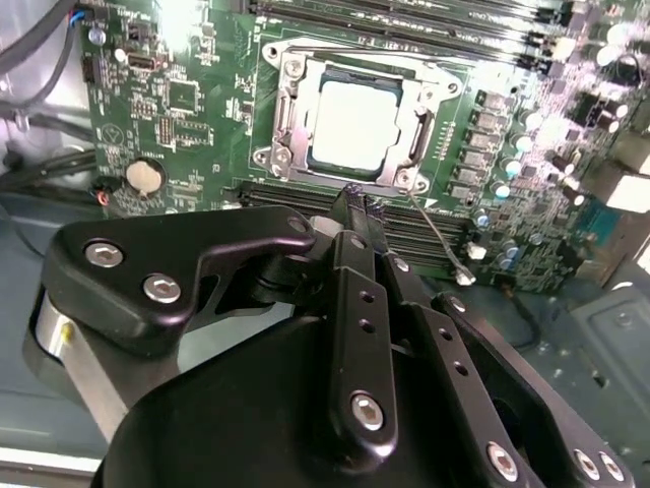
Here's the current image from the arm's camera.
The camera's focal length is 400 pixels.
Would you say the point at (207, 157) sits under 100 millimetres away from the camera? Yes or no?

no

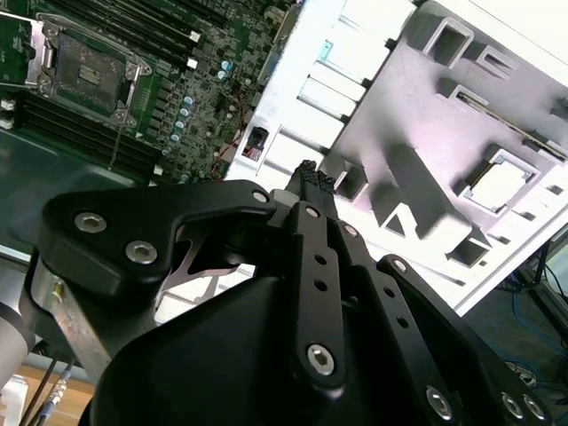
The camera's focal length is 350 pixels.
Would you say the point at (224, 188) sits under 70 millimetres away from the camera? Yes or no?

no

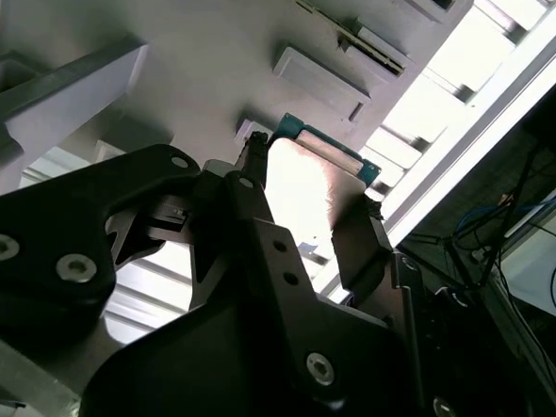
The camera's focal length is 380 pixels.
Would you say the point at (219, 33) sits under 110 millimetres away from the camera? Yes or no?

no

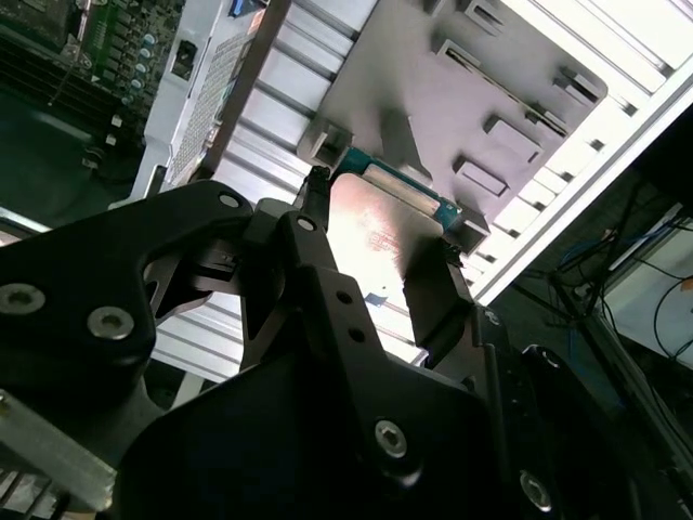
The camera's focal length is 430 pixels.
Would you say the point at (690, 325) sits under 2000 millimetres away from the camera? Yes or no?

yes

